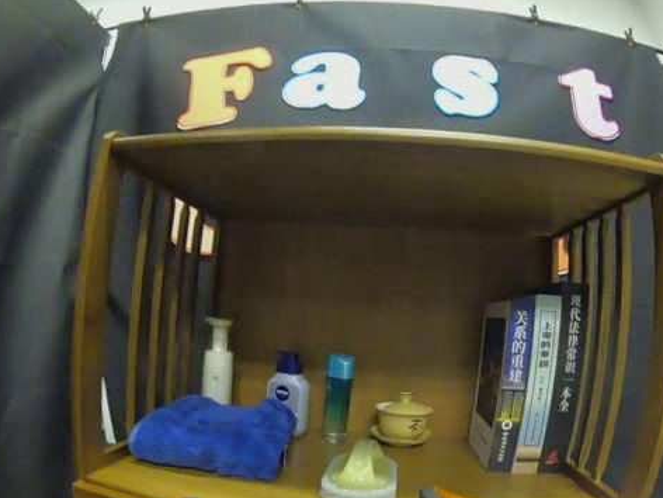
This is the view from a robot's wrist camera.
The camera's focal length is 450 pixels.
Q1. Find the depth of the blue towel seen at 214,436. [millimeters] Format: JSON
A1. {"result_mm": 428}

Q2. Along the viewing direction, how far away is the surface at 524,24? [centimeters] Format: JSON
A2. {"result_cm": 127.2}

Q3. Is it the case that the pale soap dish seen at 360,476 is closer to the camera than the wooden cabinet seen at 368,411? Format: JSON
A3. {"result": true}

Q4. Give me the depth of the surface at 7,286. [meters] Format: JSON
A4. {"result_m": 0.933}

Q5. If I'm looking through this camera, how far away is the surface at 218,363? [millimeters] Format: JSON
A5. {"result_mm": 646}

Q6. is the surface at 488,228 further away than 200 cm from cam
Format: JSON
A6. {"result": false}

